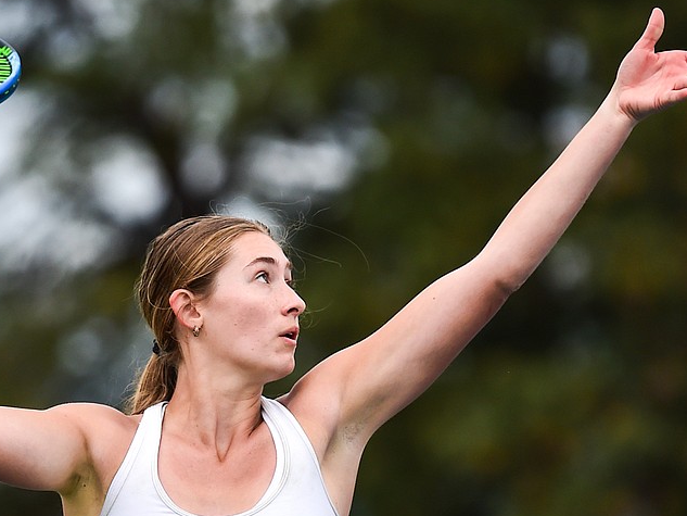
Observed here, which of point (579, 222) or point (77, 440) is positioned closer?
point (77, 440)

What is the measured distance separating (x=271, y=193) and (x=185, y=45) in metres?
2.19

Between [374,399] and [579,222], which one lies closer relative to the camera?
[374,399]

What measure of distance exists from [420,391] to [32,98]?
1138 inches

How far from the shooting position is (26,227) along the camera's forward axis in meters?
36.8

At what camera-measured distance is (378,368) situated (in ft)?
22.7

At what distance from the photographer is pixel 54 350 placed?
32.8 m

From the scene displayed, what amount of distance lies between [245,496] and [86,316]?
88.5 feet

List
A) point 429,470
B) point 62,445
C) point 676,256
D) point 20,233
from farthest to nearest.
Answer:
point 20,233 → point 429,470 → point 676,256 → point 62,445

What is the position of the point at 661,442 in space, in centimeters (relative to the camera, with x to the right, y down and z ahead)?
(247, 143, 2649)

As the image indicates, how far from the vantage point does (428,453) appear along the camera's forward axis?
3013cm

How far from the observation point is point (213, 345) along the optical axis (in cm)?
689

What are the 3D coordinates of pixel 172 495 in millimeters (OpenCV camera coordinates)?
(-326, 452, 6461)

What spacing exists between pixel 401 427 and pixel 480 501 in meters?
3.42

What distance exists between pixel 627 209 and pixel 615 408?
1605 millimetres

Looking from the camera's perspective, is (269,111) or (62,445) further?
(269,111)

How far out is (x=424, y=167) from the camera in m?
28.5

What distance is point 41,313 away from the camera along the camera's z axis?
3371cm

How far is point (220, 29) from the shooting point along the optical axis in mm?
34461

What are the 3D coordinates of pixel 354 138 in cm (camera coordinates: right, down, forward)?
(11, -123, 3490)

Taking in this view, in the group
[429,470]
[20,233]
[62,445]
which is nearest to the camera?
[62,445]

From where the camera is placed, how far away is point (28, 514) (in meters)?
34.8

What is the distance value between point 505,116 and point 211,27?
6.04m
